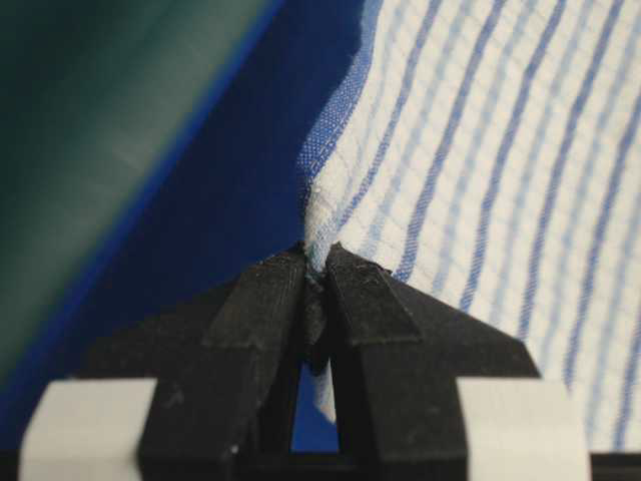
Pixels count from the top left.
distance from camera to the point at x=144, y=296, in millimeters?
249 mm

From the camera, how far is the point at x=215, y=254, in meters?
0.256 m

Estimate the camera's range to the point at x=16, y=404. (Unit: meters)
0.235 m

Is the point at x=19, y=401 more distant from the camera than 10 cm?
yes

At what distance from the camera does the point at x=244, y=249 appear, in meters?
0.255 m

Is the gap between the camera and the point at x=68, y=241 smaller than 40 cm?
yes

